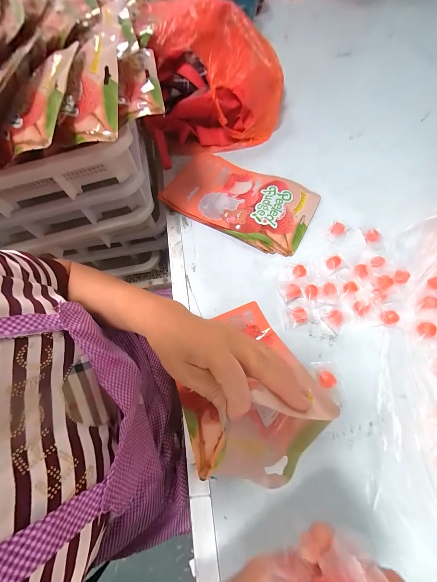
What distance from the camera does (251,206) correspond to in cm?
41.5

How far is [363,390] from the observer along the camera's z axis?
0.971 ft

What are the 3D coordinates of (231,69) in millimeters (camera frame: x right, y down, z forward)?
(25, -439, 433)

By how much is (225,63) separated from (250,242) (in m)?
0.37

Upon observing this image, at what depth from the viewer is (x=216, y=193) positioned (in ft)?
1.45

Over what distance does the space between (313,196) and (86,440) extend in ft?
1.60

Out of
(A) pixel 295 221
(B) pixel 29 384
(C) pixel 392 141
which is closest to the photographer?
(B) pixel 29 384

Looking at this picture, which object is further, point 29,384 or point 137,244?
point 137,244

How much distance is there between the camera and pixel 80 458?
0.582 ft

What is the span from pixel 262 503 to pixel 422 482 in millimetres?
184

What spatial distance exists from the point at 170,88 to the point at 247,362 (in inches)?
21.80

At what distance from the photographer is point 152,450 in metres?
0.26

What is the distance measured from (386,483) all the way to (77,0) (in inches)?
29.28

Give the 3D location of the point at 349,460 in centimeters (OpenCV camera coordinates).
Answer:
(15.5, 20.0, 26.8)

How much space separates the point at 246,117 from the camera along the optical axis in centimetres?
46.7

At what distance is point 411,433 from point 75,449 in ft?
1.19

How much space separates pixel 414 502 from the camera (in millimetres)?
252

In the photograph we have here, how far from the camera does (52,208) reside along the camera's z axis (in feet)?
1.14

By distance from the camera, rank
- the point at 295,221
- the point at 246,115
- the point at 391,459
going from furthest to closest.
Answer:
the point at 246,115 → the point at 295,221 → the point at 391,459

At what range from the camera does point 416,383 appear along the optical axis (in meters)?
0.29

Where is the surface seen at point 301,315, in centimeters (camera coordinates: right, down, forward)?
(12.0, 3.5, 32.5)

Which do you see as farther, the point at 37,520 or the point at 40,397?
the point at 40,397

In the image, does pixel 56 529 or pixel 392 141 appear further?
pixel 392 141
